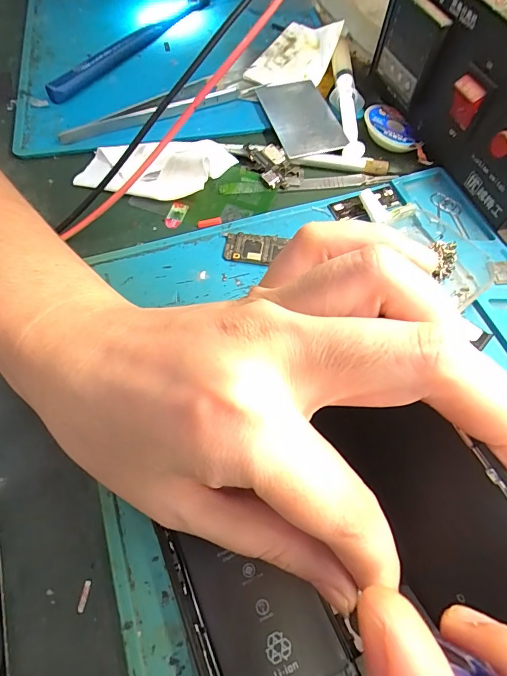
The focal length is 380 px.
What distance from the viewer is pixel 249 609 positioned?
0.466 ft

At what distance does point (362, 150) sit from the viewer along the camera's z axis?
0.837 feet

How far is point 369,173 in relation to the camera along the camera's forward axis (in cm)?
25.2

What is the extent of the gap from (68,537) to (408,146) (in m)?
0.292

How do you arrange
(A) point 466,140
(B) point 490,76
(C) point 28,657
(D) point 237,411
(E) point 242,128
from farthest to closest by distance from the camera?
(E) point 242,128 → (A) point 466,140 → (B) point 490,76 → (C) point 28,657 → (D) point 237,411

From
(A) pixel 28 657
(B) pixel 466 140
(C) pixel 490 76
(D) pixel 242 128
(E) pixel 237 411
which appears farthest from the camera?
(D) pixel 242 128

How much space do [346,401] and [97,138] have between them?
258 mm

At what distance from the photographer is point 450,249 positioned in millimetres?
202

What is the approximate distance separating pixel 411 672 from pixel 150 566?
0.386 feet

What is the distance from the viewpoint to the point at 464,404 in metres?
0.094

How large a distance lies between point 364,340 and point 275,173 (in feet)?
0.611

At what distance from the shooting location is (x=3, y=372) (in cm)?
14.3

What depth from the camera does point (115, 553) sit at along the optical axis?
15.3cm

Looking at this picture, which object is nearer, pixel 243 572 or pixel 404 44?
pixel 243 572

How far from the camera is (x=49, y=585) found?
0.151m

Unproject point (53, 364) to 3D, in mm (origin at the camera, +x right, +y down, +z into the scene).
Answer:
(-66, 9, 126)

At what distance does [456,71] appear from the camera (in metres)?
0.212

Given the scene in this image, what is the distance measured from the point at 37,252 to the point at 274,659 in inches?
7.08

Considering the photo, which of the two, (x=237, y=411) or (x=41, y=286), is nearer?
(x=237, y=411)

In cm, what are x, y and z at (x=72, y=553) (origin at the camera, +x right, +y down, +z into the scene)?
(-7.4, 8.8, 15.6)

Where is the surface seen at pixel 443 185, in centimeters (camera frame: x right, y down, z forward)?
(12.3, -9.9, 24.7)

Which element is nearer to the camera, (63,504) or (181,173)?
(63,504)

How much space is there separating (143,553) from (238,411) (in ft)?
0.334
